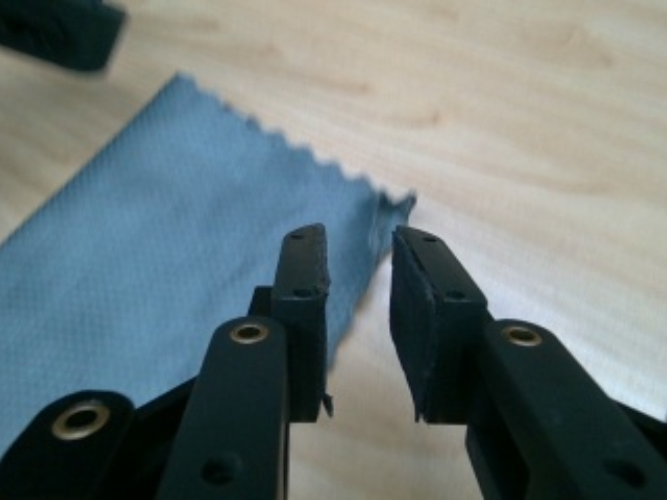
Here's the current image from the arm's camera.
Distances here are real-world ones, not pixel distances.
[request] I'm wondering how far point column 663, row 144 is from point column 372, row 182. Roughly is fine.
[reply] Just about 11 cm.
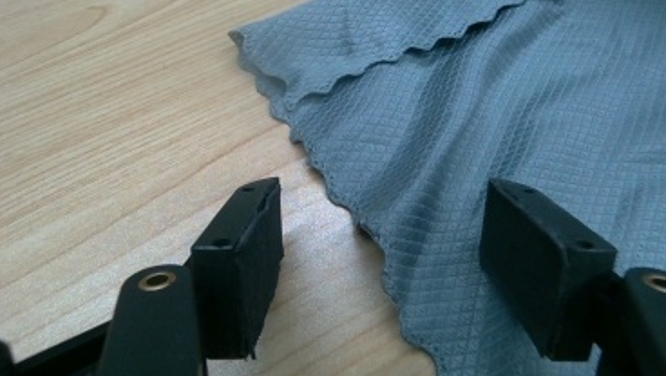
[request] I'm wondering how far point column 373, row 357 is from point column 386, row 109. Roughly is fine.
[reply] Just about 8 cm.
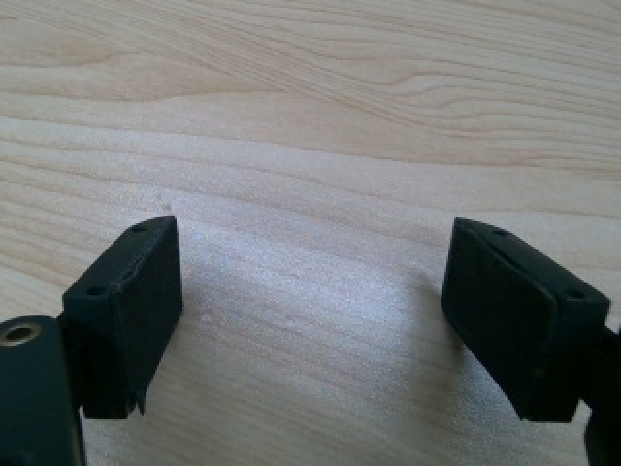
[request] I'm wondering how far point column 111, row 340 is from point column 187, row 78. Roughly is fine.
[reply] Just about 10 cm.
